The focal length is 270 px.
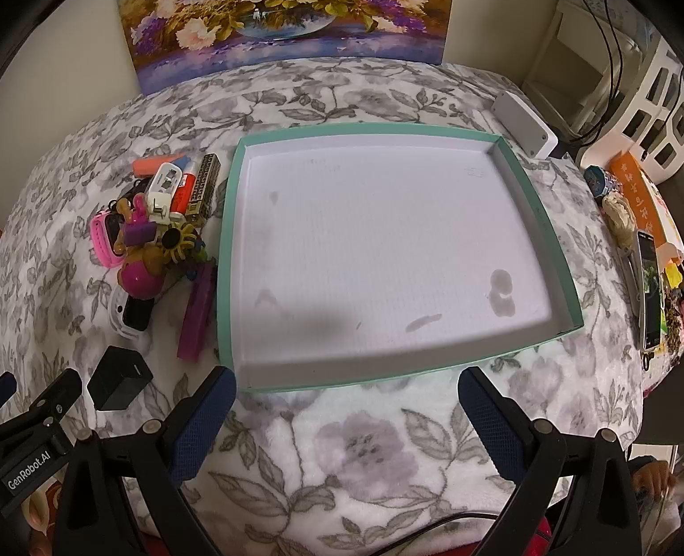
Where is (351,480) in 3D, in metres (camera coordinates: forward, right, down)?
(0.154, 0.006, 0.143)

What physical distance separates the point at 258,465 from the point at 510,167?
0.38m

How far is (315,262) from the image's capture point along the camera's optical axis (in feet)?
0.70

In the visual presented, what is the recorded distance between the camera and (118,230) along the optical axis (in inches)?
7.81

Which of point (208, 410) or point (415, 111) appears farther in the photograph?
point (415, 111)

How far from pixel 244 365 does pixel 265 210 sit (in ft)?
0.44

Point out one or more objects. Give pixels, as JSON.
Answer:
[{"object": "black charger", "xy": [117, 384]}, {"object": "flower painting", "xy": [283, 26]}]

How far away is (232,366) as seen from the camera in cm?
16.6

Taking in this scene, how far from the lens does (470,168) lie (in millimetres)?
261

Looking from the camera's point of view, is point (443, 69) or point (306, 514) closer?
point (306, 514)

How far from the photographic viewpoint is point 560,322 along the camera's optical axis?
0.20 m

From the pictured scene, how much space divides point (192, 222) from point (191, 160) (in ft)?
0.34

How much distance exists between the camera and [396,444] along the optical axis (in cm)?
16.4

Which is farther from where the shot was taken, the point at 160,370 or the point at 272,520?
the point at 160,370

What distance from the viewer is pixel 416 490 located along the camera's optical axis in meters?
0.15

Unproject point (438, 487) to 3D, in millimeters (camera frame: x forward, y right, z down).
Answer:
(150, 72, 156)

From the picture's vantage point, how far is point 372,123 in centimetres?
24.2

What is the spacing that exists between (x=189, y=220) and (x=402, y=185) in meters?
0.20
